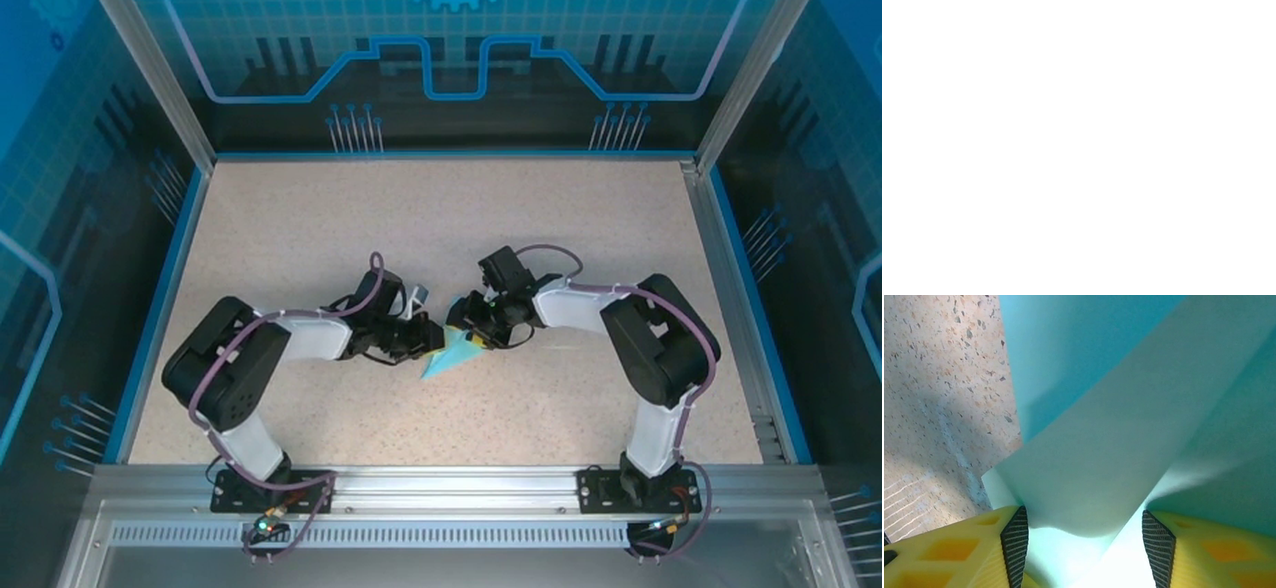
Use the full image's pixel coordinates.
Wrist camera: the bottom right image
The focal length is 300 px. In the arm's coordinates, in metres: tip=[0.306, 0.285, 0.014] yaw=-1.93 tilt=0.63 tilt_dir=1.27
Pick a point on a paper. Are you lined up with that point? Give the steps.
Paper: at (1144, 378)
Where the gripper would land if lowered vertically: (1090, 519)
Gap right in the image ≈ 0.012 m
Gap up in the image ≈ 0.048 m
Image right, in the arm's axes = (cos(yaw), sin(yaw)) = (cos(-1.93), sin(-1.93)) = (-0.352, -0.936)
Image up, in the arm's axes = (-sin(yaw), cos(yaw)) = (0.936, -0.352)
Move = gap right × image right + gap up × image up = 0.012 × (-0.352, -0.936) + 0.048 × (0.936, -0.352) = (0.041, -0.028) m
Target = tip + move = (0.306, 0.285) + (0.041, -0.028) = (0.347, 0.257) m
Length of the move = √(0.041² + (-0.028)²) = 0.050 m
Lined up (within 0.02 m)? 0.050 ≥ 0.02, so no
